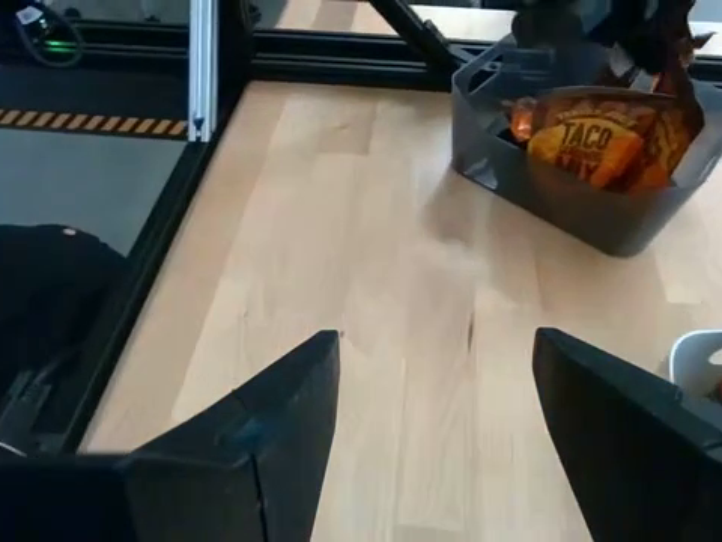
<question>remaining fingertip advance to the dark bin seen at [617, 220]?</question>
<answer>0.25m ahead.</answer>
<question>Is the dark bin rightward of where the gripper currently is?</question>
<answer>yep</answer>
